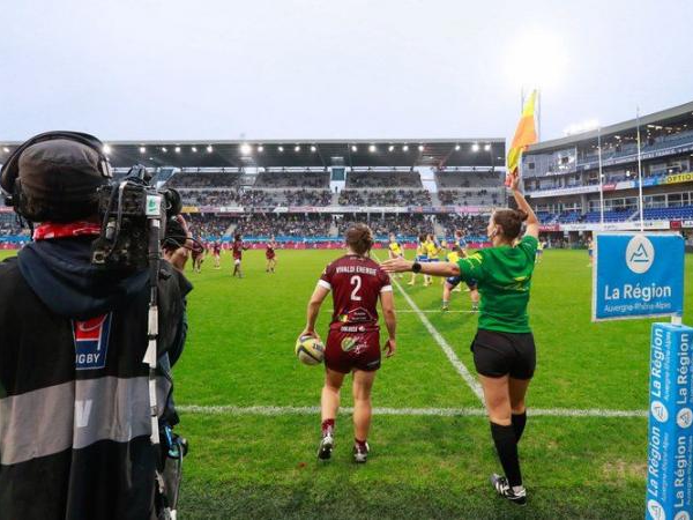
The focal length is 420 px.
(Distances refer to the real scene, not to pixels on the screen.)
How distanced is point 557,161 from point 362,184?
95.2 ft

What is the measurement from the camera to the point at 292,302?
12547 millimetres

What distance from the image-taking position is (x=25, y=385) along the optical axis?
1302 millimetres

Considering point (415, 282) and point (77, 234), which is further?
point (415, 282)

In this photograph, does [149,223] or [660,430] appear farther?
[660,430]

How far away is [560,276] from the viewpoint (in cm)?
1917

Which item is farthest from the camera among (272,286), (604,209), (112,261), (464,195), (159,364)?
(464,195)

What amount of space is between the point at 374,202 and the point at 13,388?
64466 mm

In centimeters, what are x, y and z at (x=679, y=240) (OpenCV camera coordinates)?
(211, -12, 264)

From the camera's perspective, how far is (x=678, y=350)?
2.31m

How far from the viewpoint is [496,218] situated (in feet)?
11.4

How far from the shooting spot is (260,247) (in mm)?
55063

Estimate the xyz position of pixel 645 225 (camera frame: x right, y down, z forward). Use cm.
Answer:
(3134, -358, 4387)

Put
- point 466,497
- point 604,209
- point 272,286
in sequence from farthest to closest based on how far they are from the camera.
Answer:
1. point 604,209
2. point 272,286
3. point 466,497

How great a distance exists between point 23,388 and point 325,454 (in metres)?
2.95

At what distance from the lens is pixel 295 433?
430 centimetres

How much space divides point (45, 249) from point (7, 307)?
0.67 ft

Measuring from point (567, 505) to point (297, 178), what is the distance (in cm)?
6740

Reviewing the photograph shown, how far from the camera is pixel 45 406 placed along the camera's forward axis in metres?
1.32

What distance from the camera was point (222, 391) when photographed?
5.44 metres

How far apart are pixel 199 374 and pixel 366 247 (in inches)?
140

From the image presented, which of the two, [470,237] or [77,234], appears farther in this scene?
[470,237]

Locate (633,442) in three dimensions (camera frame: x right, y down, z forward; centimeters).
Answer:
(281, 178, 410)
